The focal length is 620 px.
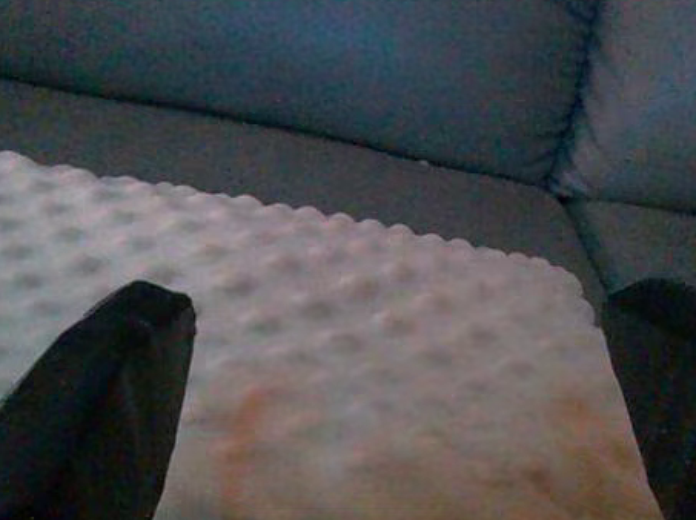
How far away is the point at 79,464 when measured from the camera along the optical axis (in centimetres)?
6.2

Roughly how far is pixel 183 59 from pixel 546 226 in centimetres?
30.0

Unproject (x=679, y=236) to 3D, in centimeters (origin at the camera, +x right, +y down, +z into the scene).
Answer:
(24.6, -1.7, 45.6)

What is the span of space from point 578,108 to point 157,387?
0.49 metres

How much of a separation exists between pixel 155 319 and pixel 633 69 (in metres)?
0.48

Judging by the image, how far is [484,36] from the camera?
1.512ft

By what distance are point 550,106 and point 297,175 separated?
21.2cm

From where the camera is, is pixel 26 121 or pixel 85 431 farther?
pixel 26 121

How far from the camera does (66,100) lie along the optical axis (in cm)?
48.6

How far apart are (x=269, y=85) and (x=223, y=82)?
0.04m

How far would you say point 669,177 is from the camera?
480 mm

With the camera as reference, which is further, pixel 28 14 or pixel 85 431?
pixel 28 14

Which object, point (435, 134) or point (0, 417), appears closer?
point (0, 417)

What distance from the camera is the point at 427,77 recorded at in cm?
46.6

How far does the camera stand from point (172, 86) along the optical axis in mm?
481

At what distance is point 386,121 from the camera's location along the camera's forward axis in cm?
47.8

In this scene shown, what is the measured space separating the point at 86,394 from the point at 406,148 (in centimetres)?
44.1

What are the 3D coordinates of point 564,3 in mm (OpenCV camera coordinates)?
(165, -196, 471)

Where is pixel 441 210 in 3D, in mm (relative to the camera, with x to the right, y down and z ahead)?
(66, -35, 439)

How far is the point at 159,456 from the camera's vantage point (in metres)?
0.09

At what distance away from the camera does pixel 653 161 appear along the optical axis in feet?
1.56
